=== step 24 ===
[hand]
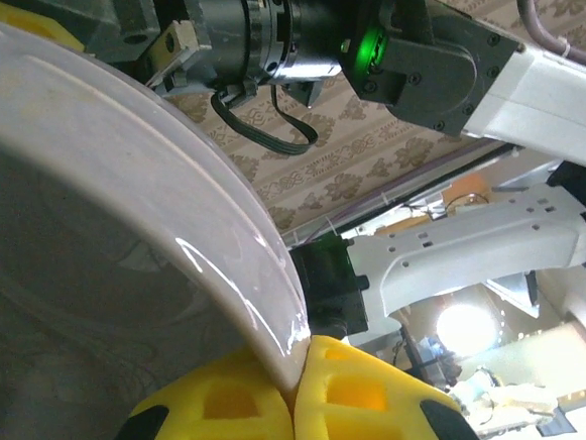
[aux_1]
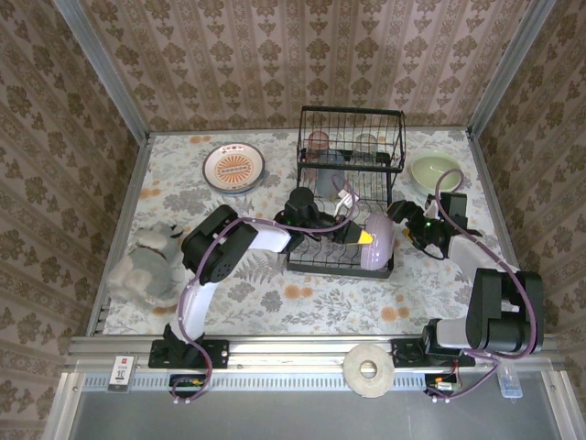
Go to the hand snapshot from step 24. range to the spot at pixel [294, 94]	24.1 centimeters
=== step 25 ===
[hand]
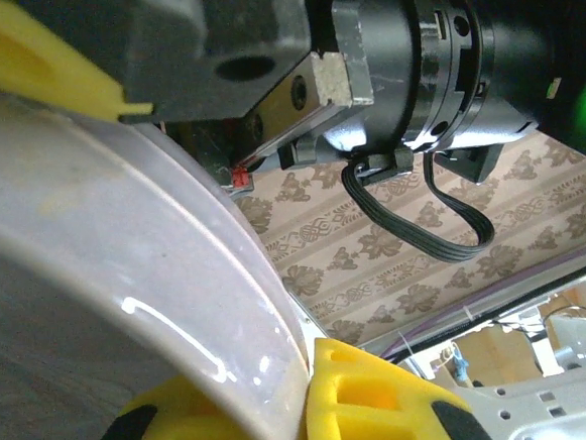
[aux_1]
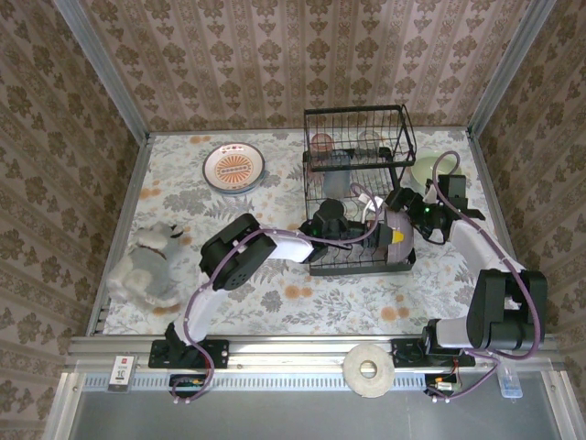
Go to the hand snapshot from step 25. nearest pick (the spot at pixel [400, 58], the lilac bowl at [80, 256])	The lilac bowl at [80, 256]
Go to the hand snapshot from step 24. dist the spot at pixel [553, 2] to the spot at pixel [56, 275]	67.9 centimeters
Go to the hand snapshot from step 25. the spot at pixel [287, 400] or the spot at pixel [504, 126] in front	The spot at pixel [287, 400]
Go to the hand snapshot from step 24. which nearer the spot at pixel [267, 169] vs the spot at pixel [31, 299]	The spot at pixel [31, 299]
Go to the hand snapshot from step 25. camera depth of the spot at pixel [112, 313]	4.6 centimeters
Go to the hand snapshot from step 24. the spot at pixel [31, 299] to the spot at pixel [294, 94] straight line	17.7 centimeters
